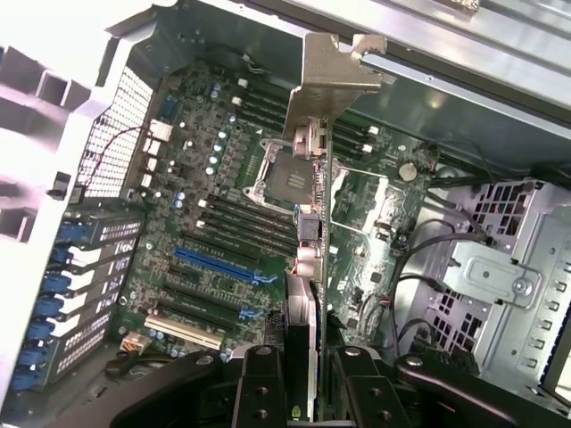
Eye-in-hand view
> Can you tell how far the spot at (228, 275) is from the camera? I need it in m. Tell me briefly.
Close to 0.390 m.
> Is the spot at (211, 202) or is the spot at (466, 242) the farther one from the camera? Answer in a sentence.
The spot at (211, 202) is more distant.
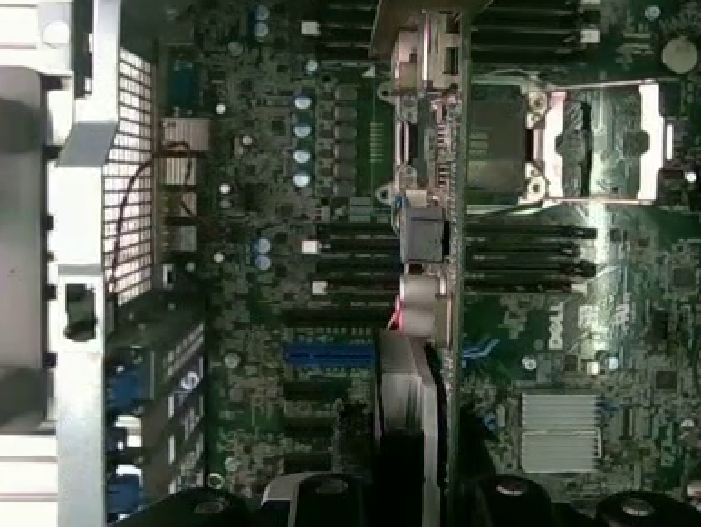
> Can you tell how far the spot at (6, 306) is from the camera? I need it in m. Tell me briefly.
Close to 0.411 m.
